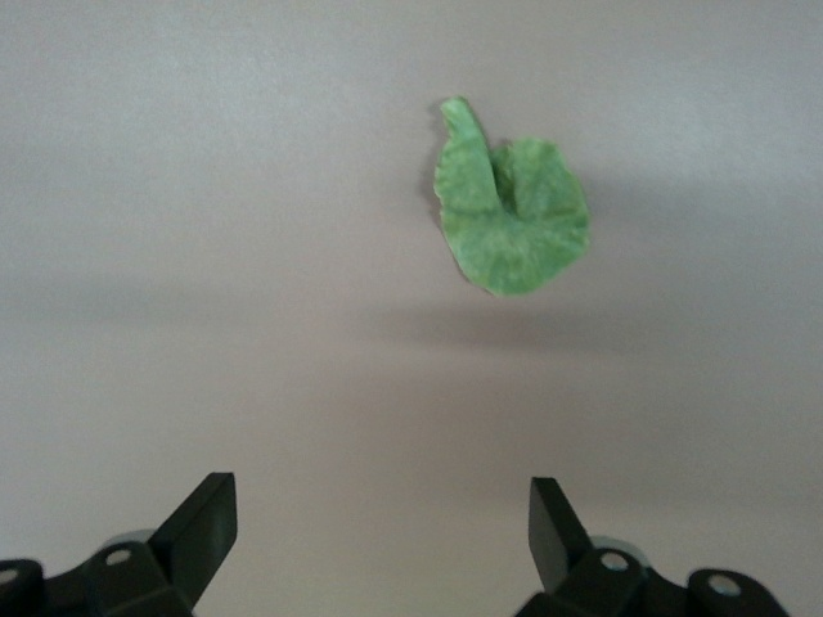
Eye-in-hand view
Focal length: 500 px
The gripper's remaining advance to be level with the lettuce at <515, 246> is 213 mm.
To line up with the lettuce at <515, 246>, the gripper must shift right.
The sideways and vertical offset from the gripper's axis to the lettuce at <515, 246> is 83 mm to the right and 94 mm up.
